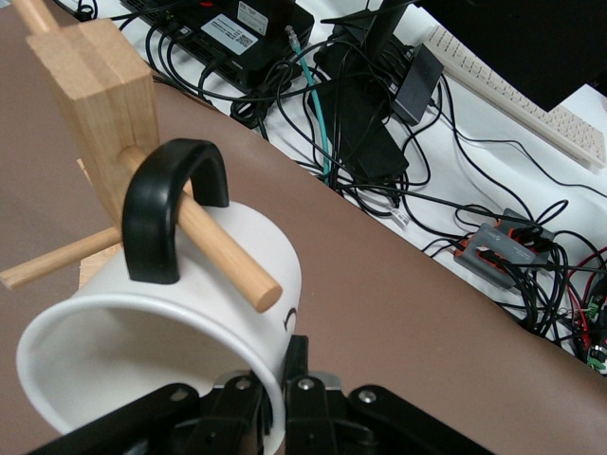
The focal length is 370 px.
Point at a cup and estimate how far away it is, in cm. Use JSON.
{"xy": [125, 338], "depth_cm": 16.6}
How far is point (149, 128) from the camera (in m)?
0.13
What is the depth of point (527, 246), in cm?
56.4
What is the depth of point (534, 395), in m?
0.49
